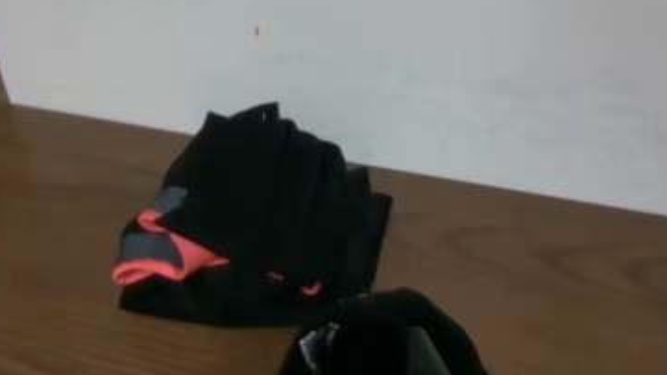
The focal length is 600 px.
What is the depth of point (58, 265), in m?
0.61
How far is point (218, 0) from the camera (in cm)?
66.6
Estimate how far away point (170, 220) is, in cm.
52.6
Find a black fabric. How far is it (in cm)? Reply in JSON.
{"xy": [278, 209], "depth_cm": 55.3}
